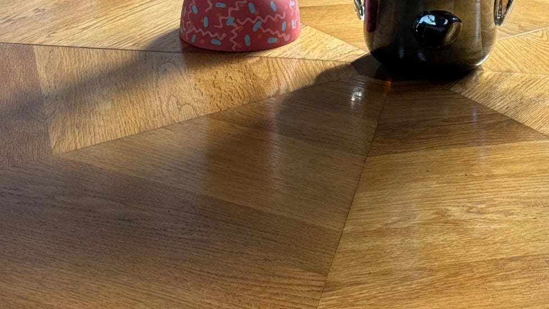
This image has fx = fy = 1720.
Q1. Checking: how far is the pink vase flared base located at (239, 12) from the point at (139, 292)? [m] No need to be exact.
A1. 0.6 m.

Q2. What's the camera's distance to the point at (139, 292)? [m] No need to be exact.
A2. 1.6 m.

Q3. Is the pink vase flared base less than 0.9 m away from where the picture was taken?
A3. No.

